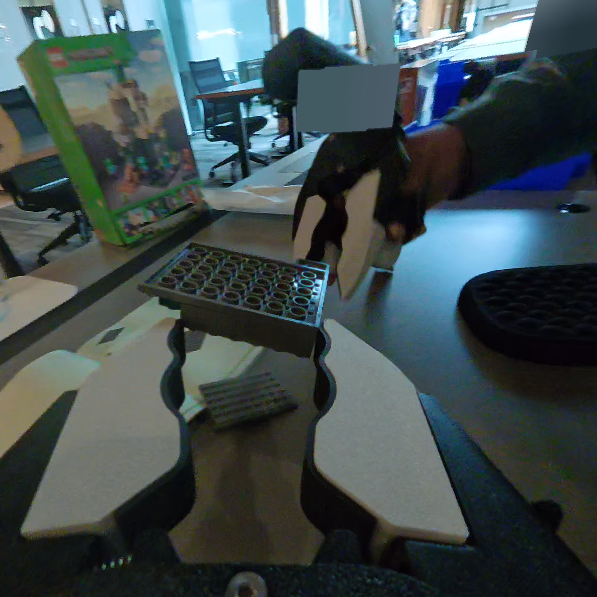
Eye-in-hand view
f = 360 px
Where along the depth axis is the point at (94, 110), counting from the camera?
Approx. 20.2 inches.

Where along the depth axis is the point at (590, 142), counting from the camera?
Approx. 13.5 inches.

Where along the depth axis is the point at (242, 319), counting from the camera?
Approx. 4.8 inches.

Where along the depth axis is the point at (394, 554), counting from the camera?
Approx. 2.3 inches.

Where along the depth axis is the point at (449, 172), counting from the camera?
Approx. 13.2 inches.

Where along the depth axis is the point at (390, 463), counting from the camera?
Approx. 2.8 inches.

